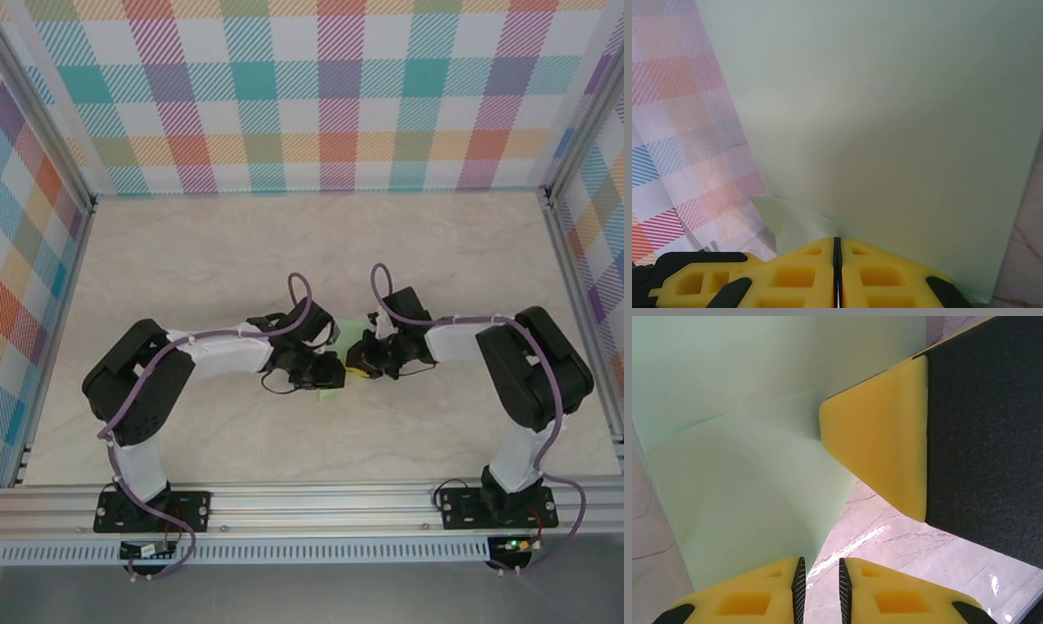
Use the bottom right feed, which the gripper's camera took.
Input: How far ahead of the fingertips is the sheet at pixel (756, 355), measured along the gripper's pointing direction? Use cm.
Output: 1.3 cm from the fingertips.
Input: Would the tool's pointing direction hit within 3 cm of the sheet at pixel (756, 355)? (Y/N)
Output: N
